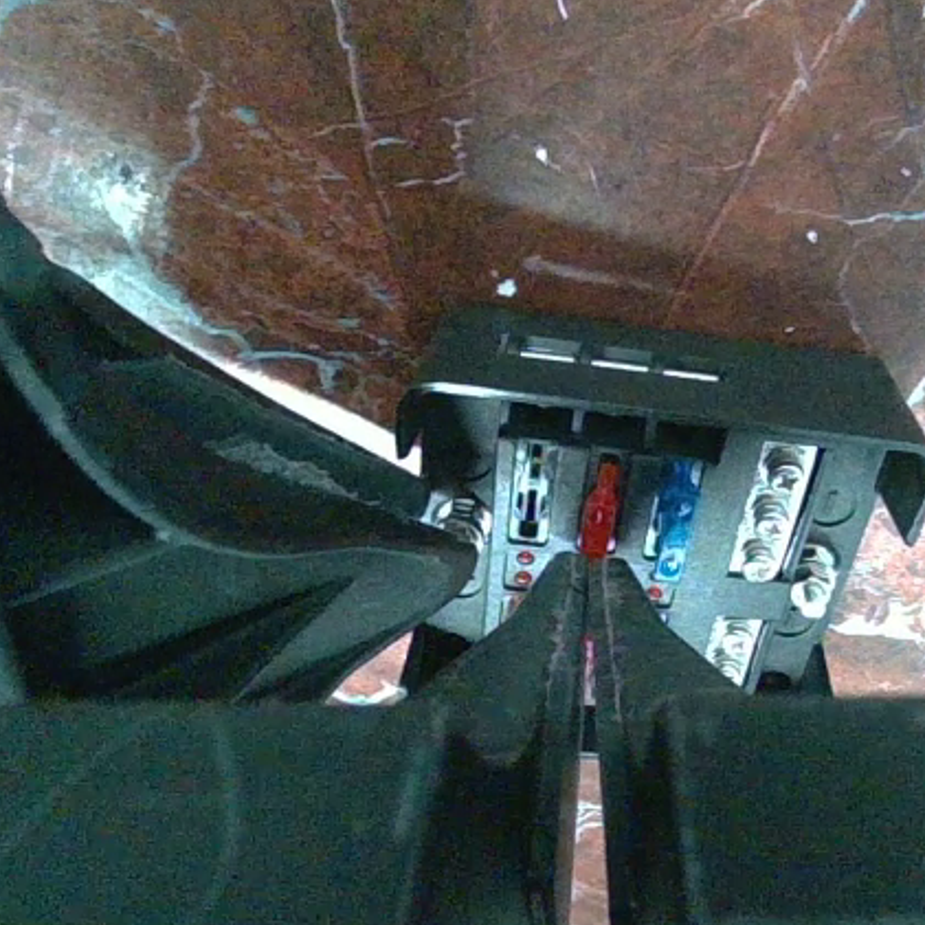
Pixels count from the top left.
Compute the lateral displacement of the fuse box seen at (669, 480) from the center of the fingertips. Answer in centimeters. Right by 1.8 cm
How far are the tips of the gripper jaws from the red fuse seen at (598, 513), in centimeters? 1.2 cm
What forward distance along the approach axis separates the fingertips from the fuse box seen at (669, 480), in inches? 0.5 in
